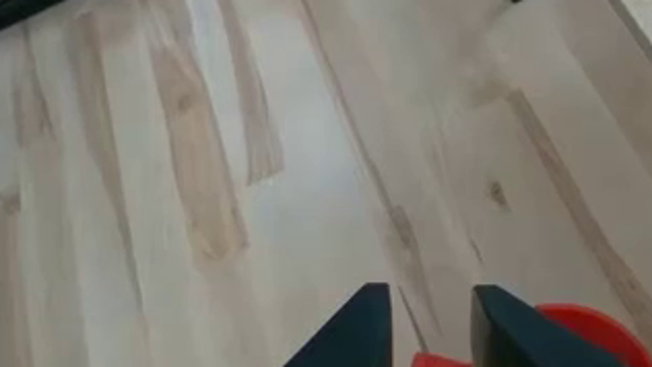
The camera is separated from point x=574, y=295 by 39.5 cm.
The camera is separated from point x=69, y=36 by 64.5 cm.
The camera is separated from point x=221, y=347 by 45.5 cm.
